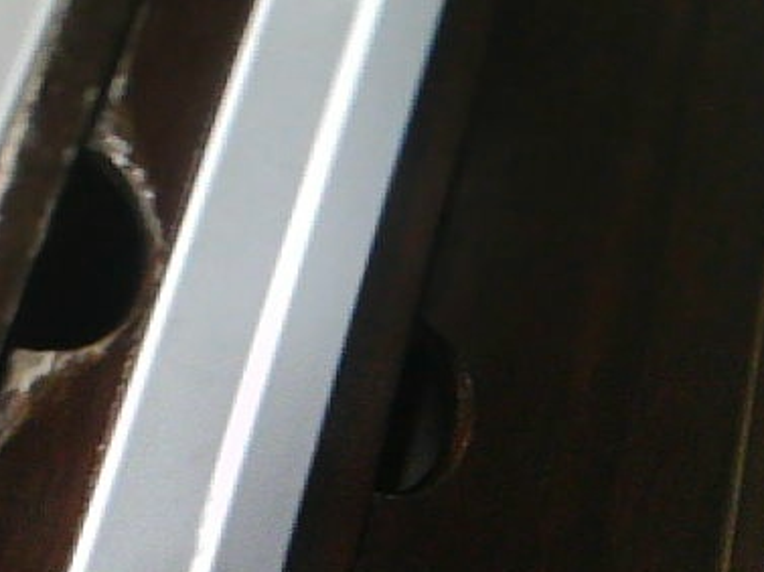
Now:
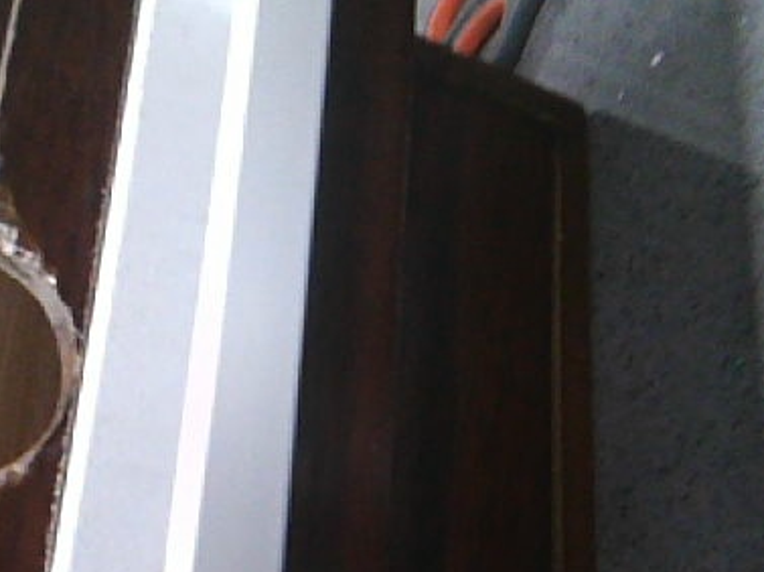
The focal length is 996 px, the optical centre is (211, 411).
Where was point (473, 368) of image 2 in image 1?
[682, 259]
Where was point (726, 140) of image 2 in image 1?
out of view
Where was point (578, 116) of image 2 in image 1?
out of view
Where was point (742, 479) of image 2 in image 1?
out of view
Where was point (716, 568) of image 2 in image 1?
out of view
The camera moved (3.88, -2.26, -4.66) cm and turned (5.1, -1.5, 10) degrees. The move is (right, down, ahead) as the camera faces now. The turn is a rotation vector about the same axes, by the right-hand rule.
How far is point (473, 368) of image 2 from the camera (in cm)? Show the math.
Same point in image 1: (682, 259)
Lens distortion: small
Without the rotation = (682, 259) rotated by (-5.1, 1.5, -10) degrees = (682, 266)
Shift in x = 682 − 473 = 209 px
Pixels from centre = 682 − 211 = 471 px
Depth = (focal length × move right − pixels from centre × move ahead) ÷ shift = (996 × 3.88 − 471 × (-4.66)) ÷ 209 = (3864.48 − (-2194.86)) ÷ 209 = 6059.34 ÷ 209 = 29.0 cm
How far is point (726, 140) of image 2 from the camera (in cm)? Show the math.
Same point in image 1: out of view, so can't triangulate
Depth by eye ≈ 28.7 cm
